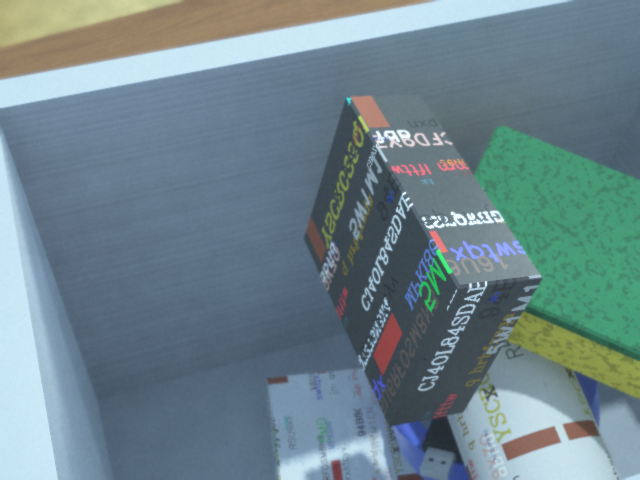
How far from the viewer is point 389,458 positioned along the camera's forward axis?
417 millimetres

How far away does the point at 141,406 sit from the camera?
458 mm

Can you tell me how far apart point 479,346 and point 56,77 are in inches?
6.54

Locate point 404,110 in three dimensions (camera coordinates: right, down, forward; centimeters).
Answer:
(2.9, -4.4, 29.7)

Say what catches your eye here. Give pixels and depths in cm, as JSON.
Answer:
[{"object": "box", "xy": [414, 258], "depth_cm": 26.2}]

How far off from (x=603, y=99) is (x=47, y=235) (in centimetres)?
24.9

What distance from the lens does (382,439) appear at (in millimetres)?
423

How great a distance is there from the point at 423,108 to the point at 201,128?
0.083m

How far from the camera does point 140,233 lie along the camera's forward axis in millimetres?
360

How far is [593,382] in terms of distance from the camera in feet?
1.255

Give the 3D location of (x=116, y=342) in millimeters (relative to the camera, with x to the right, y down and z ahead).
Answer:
(-99, 50, 420)

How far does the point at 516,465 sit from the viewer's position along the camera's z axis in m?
0.312

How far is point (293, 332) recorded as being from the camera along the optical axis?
0.470 m

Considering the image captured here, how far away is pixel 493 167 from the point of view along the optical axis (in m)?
0.330

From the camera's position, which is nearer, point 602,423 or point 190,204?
point 190,204

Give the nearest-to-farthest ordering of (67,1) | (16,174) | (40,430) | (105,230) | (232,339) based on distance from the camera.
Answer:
(40,430), (16,174), (105,230), (232,339), (67,1)

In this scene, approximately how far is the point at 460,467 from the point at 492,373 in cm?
6.3

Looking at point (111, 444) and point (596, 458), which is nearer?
point (596, 458)
